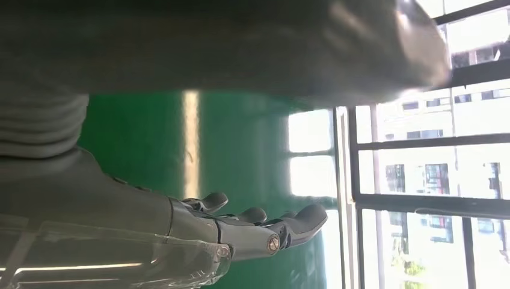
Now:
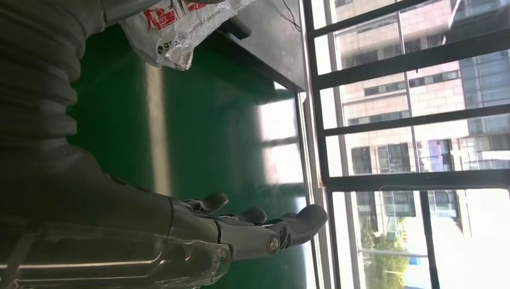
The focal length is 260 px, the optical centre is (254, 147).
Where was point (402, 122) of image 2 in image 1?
[444, 141]
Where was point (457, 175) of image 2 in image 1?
[506, 204]
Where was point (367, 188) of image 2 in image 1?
[400, 208]
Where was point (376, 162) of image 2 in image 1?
[410, 181]
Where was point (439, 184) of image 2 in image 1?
[483, 212]
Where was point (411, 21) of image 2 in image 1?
[459, 34]
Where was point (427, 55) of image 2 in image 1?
[475, 71]
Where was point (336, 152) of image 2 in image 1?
[369, 167]
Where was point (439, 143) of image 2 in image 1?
[486, 166]
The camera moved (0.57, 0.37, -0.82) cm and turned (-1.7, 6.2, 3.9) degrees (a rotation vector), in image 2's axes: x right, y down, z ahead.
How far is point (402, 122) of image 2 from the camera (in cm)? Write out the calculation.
Match in image 1: (444, 141)
Lens distortion: small
With the camera's turn undone = (444, 141) rotated by (1.7, -6.2, -3.9) degrees = (403, 123)
Shift in x = 403 - 402 = 1 px, too small to triangulate
Depth by eye ~ 263.3 cm
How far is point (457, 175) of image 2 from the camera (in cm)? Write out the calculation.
Match in image 1: (506, 204)
Lens distortion: small
With the camera's turn undone = (506, 204) rotated by (1.7, -6.2, -3.9) degrees = (458, 177)
Shift in y = 177 - 175 = 2 px, too small to triangulate
Depth by eye ~ 211.2 cm
